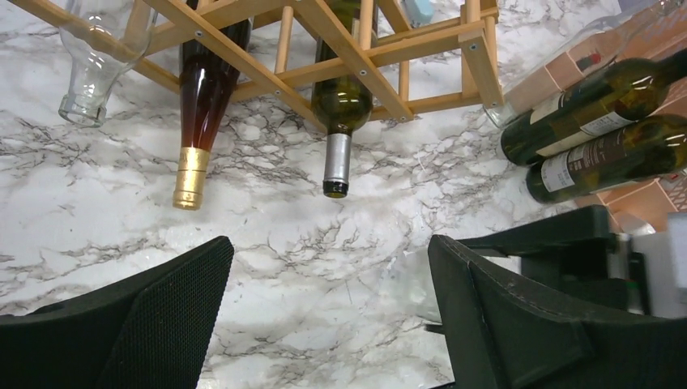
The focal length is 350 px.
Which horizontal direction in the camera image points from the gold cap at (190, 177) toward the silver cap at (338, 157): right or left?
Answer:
right
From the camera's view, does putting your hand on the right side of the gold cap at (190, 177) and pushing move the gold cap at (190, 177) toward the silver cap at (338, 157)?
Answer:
no
